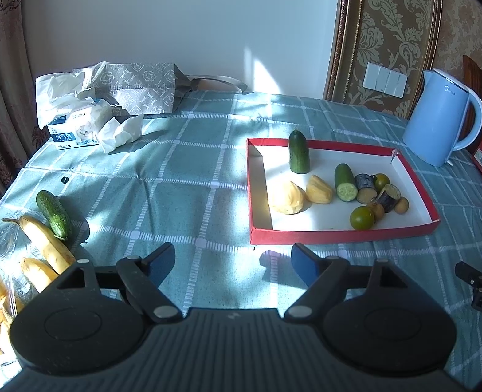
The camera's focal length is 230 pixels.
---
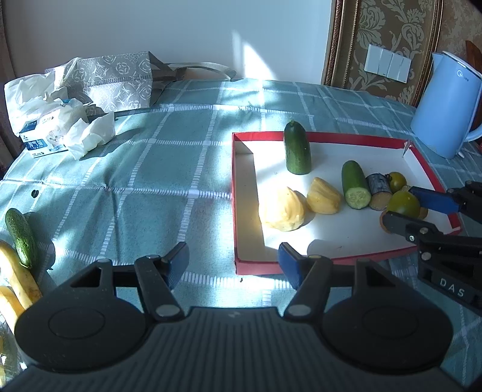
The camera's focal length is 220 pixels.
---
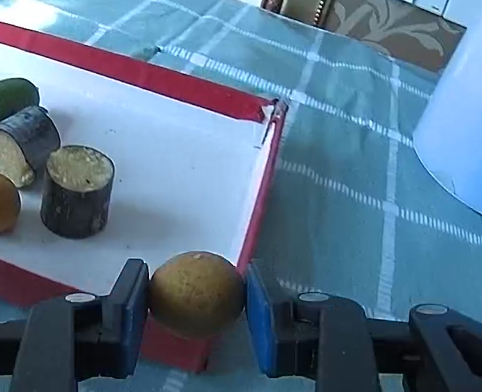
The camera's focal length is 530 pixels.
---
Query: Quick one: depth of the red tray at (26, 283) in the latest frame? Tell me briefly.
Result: It's about 206 millimetres away.
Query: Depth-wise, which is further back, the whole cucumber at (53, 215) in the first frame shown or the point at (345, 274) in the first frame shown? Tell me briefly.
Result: Probably the whole cucumber at (53, 215) in the first frame shown.
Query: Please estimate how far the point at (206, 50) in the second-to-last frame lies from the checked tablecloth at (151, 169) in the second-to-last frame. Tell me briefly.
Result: Roughly 506 millimetres in a straight line.
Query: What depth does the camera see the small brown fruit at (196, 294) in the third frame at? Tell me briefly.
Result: 135 millimetres or so.
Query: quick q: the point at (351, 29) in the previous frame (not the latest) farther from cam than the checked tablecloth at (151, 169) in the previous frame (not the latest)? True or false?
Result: true
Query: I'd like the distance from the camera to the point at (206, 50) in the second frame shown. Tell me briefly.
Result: The camera is 597 millimetres from the point at (206, 50) in the second frame shown.
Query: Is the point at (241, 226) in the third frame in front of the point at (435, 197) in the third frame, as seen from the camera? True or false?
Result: true
